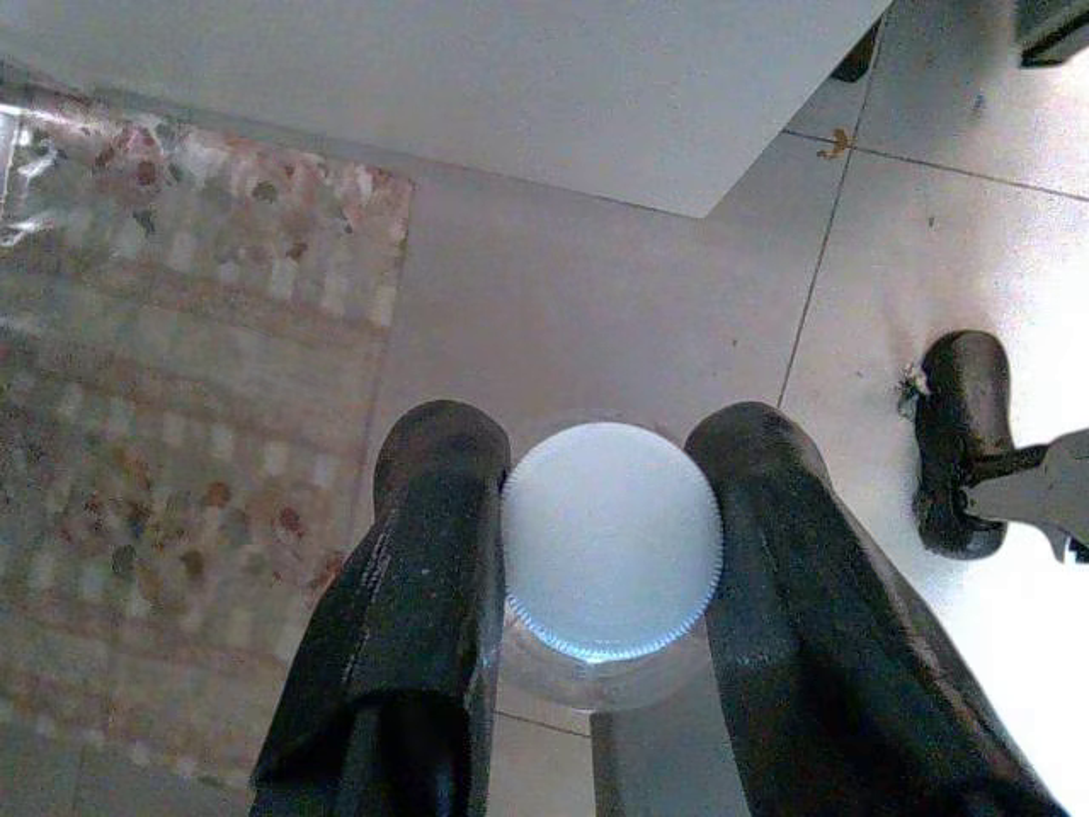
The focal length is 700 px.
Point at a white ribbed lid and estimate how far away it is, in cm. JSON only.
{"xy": [610, 511], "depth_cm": 8.4}
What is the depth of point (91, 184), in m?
0.654
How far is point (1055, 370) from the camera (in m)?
0.622
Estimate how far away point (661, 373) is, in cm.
64.0
